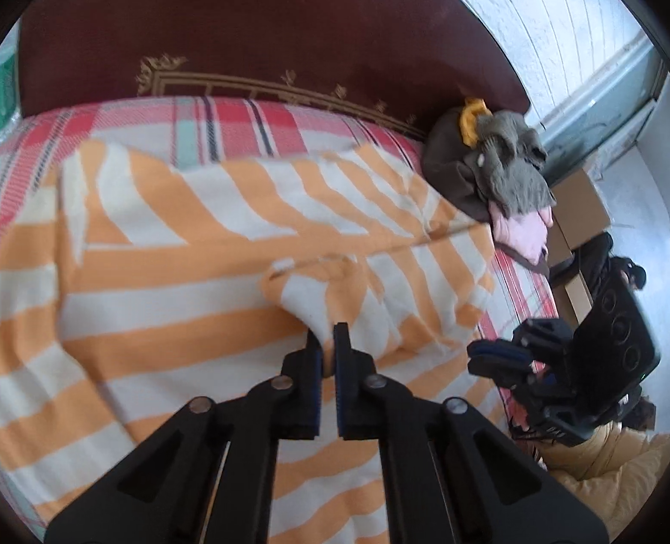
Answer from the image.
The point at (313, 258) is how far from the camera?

6.8 inches

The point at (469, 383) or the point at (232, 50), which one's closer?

the point at (232, 50)

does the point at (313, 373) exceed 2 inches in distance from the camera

yes

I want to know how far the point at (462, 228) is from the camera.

10.8 inches

